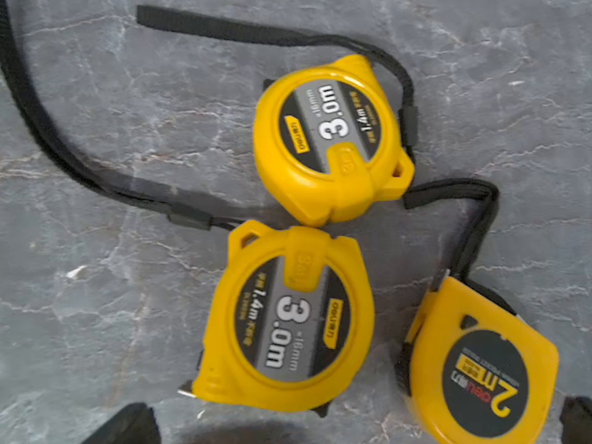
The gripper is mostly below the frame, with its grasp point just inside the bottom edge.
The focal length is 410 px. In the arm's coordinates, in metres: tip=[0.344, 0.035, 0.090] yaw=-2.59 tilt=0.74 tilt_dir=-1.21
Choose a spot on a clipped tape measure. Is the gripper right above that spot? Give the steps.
Clipped tape measure: at (288, 333)
Spot straight below the gripper: (333, 396)
Error right in the image ≈ -0.016 m
Error up in the image ≈ 0.019 m
Image right, in the arm's axes = (cos(yaw), sin(yaw)) = (cos(-2.59), sin(-2.59)) = (-0.852, -0.524)
Image up, in the arm's axes = (-sin(yaw), cos(yaw)) = (0.524, -0.852)
Move = error right × image right + error up × image up = -0.016 × (-0.852, -0.524) + 0.019 × (0.524, -0.852) = (0.024, -0.008) m
Target = tip + move = (0.344, 0.035) + (0.024, -0.008) = (0.368, 0.027) m
Distance to move = √(0.024² + (-0.008)²) = 0.025 m
Lined up (within 0.02 m)? 0.025 ≥ 0.02, so no
